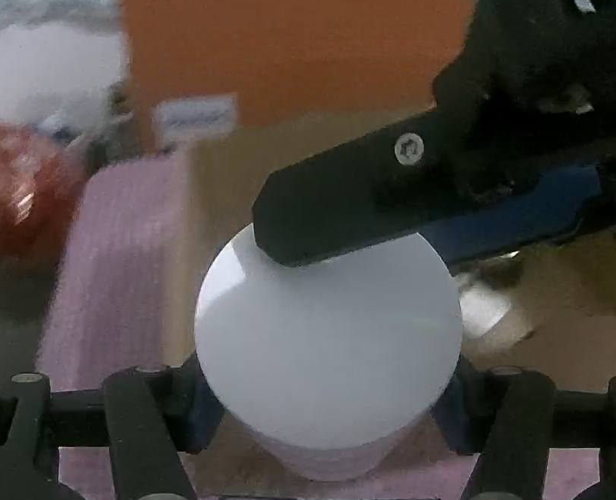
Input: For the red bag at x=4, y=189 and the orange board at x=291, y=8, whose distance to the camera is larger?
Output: The red bag.
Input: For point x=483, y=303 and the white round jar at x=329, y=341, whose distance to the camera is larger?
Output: Point x=483, y=303.
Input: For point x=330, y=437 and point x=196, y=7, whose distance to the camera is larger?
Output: Point x=196, y=7.
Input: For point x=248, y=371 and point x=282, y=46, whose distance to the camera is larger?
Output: Point x=282, y=46.
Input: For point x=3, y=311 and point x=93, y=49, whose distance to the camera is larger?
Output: Point x=93, y=49.
